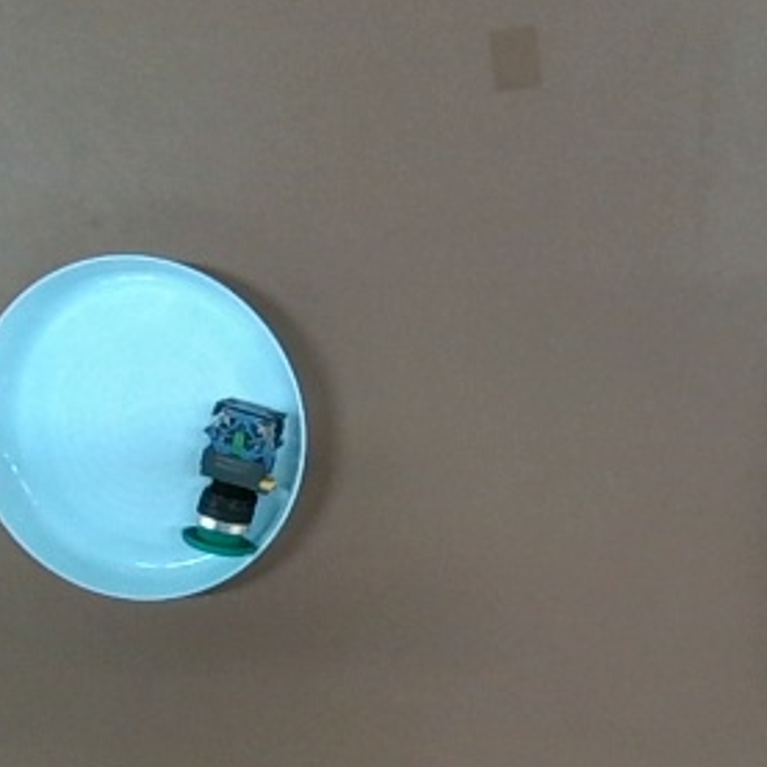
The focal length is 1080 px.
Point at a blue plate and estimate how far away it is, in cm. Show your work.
Pixel: (106, 364)
Edge pixels: (64, 573), (210, 281)
Apparent size = √((210 − 64)² + (573 − 281)²) = 326 px
Physical size ≈ 18.1 cm
Depth = focal length × physical size ÷ apparent size = 1080 × 18.1 ÷ 326 = 60.0 cm
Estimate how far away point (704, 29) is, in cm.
51.9
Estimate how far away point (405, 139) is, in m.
0.541
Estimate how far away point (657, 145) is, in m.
0.530
